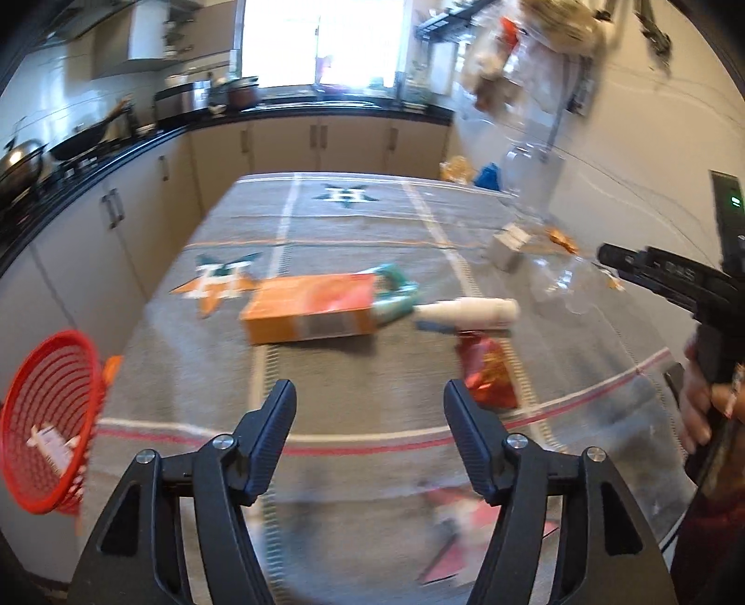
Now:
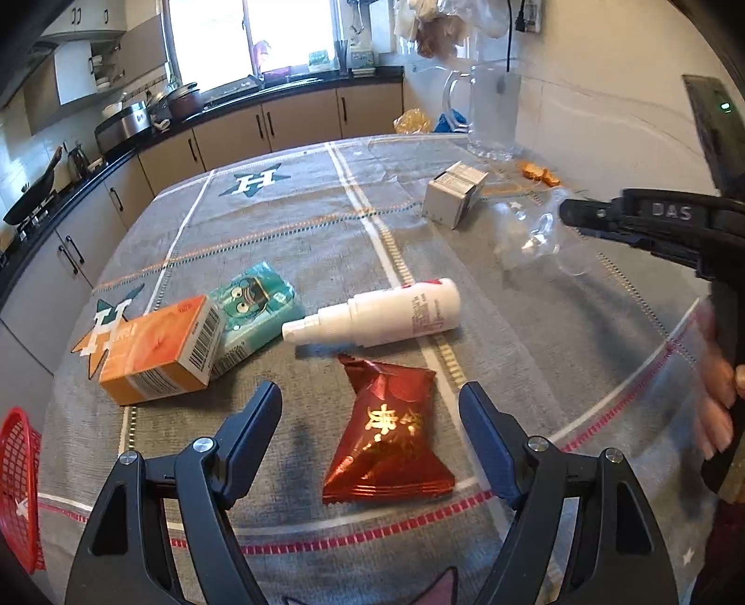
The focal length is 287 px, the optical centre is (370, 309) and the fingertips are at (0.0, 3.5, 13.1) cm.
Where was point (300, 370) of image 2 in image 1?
[423, 336]
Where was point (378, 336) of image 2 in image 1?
[470, 324]
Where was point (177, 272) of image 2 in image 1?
[296, 251]
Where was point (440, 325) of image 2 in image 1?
[504, 324]
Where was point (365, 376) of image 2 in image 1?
[474, 341]
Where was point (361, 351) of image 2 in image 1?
[457, 331]
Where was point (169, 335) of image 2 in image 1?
[349, 293]
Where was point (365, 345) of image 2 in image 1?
[461, 328]
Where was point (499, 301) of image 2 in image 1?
[532, 320]
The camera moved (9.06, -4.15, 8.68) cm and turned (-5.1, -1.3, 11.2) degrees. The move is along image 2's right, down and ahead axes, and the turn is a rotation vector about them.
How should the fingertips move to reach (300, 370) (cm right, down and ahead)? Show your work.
Same point in image 1: (423, 336)
Lens distortion: small
Without the rotation = (423, 336) rotated by (5.1, 1.3, -11.2) degrees = (431, 299)
Shift in x = 431 - 300 = 131 px
Pixels from centre = 431 - 370 = 61 px
Depth = (focal length × move right - pixels from centre × move ahead) / shift = (287 × 9.06 - 61 × 8.68) / 131 = (2600.22 - 529.48) / 131 = 2070.74 / 131 = 15.8 cm
Right of the camera ≈ -4.0 cm
Down from the camera ≈ 3.5 cm
From the fingertips = (right, down, depth) - fingertips = (-4.0, 3.5, 15.8) - (0.0, 3.5, 13.1) = (-4.0, 0.0, 2.7) cm
Between the fingers? no
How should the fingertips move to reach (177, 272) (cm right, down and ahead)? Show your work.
Same point in image 1: (296, 251)
Lens distortion: too large to triangulate
Estimated depth ≈ 22.5 cm
Right of the camera ≈ -18.4 cm
Down from the camera ≈ -3.5 cm
From the fingertips = (right, down, depth) - fingertips = (-18.4, -3.5, 22.5) - (0.0, 3.5, 13.1) = (-18.4, -7.0, 9.4) cm
Between the fingers? no
